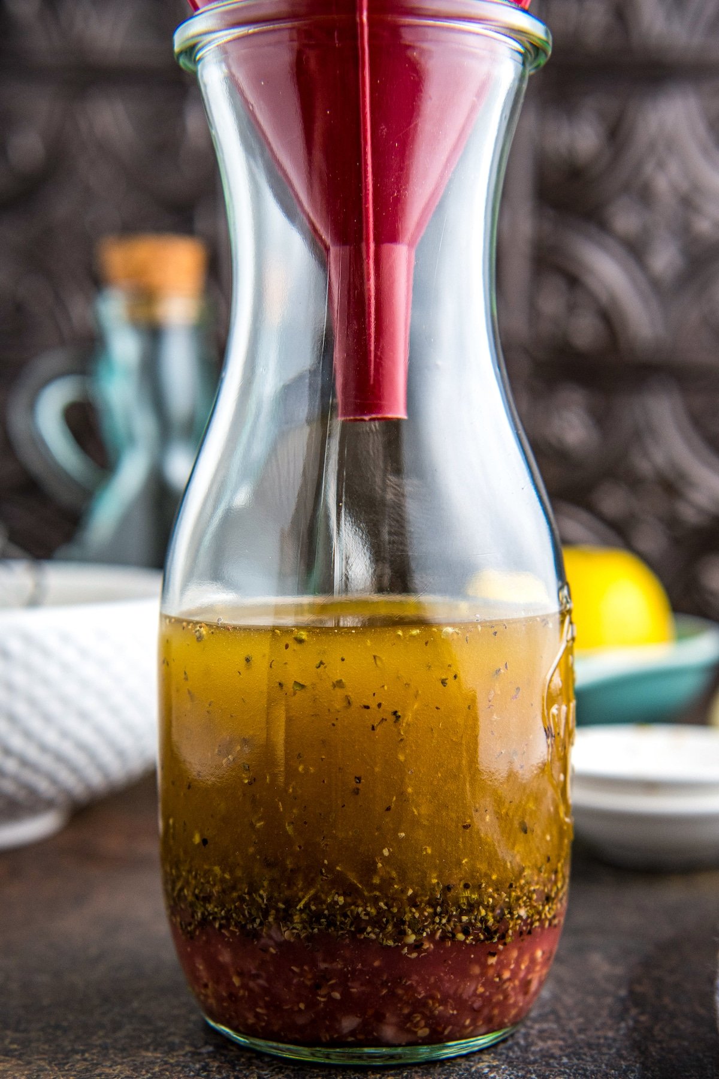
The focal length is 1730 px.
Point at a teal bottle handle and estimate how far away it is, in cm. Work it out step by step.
Position in the image: (53, 427)
Endpoints: (44, 354), (66, 507)
Apparent span = √((66 − 44)² + (507 − 354)²) = 155 px
Real span ≈ 5.9 cm
Depth = focal length × real span ÷ apparent span = 1730 × 5.9 ÷ 155 = 65.9 cm
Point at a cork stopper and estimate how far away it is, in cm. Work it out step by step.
Position in the image: (154, 264)
Endpoints: (97, 258), (206, 270)
Apparent span = √((206 − 97)² + (270 − 258)²) = 110 px
Real span ≈ 3.7 cm
Depth = focal length × real span ÷ apparent span = 1730 × 3.7 ÷ 110 = 58.2 cm
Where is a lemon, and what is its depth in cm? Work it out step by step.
Position in the image: (616, 599)
Endpoints: (564, 548), (663, 643)
Apparent span = √((663 − 564)² + (643 − 548)²) = 137 px
Real span ≈ 4.7 cm
Depth = focal length × real span ÷ apparent span = 1730 × 4.7 ÷ 137 = 59.4 cm
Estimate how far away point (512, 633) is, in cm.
35.2
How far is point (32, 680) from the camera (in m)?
0.43
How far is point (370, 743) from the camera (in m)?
0.34
